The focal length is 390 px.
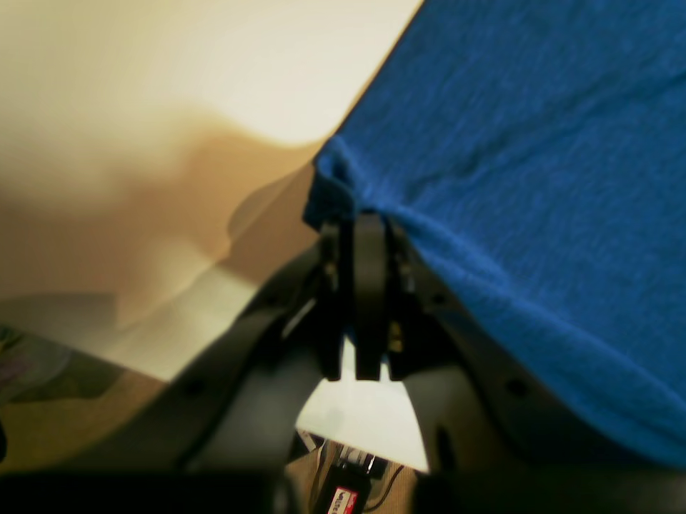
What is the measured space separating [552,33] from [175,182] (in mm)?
205

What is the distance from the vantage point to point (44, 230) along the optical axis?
177 mm

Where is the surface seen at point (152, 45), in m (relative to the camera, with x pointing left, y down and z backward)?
(0.087, -0.097, -0.182)

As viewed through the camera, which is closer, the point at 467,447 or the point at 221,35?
the point at 467,447

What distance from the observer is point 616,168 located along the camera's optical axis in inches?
7.97

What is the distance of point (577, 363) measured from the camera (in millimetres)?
179

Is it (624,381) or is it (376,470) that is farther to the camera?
(376,470)

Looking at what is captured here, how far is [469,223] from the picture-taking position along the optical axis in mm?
195

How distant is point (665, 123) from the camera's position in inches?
8.03

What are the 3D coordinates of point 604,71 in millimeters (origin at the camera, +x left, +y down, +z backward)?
(-139, -99, -200)

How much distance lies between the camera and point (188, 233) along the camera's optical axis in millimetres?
182

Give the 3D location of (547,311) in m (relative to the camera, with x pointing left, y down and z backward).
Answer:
(-0.101, 0.027, -0.188)

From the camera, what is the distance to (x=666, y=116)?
20.4 centimetres

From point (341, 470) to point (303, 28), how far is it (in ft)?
2.982

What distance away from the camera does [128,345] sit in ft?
0.590

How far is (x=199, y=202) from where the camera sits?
0.599ft

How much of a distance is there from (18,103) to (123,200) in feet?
0.203

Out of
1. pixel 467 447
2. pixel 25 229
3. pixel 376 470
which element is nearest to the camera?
pixel 467 447

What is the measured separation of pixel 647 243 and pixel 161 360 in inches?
10.08

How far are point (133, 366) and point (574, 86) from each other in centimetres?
26.0

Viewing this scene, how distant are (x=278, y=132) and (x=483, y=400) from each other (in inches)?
6.21

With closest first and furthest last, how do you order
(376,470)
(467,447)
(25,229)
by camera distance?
(467,447), (25,229), (376,470)
